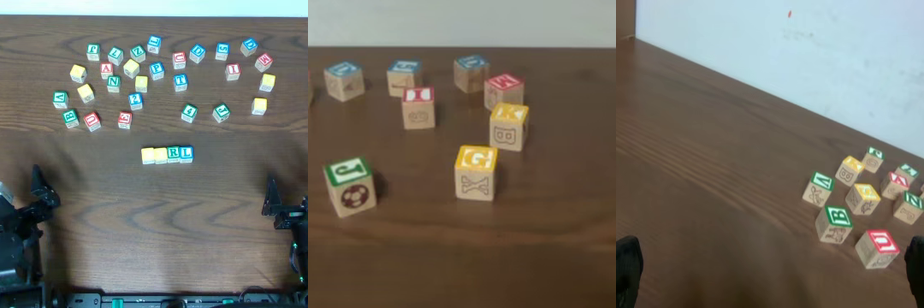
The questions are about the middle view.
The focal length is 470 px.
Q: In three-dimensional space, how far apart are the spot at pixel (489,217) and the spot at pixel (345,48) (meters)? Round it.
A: 0.38 meters
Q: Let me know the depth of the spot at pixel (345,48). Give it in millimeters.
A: 621 millimeters
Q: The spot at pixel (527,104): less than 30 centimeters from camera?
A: nope
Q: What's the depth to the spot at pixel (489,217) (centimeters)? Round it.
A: 35 centimeters
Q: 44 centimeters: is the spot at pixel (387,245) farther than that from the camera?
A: nope
